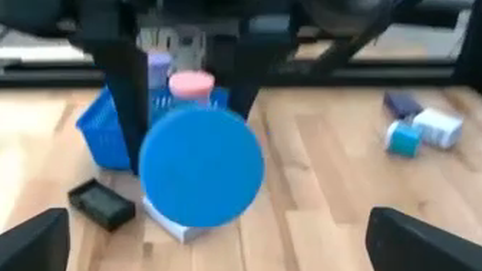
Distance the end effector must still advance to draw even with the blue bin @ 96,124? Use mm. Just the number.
384
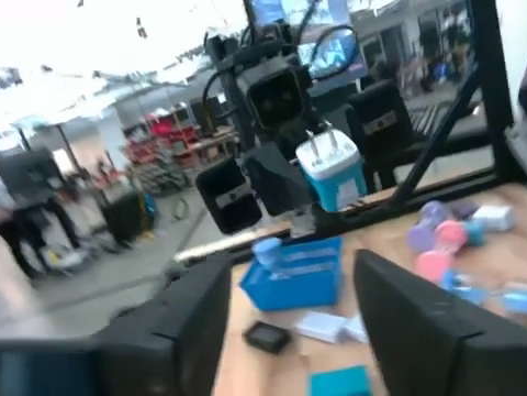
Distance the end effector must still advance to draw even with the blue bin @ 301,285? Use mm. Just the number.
350
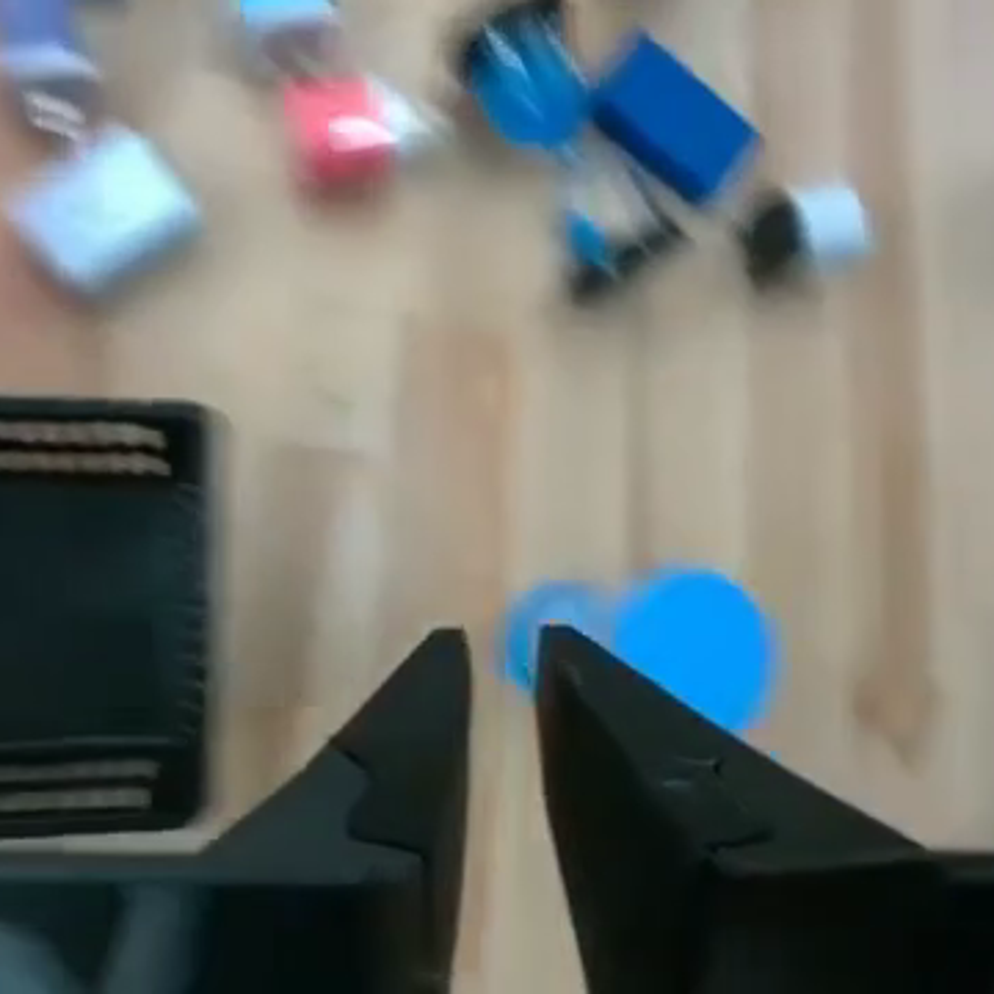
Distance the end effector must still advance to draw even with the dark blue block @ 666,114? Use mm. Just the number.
262
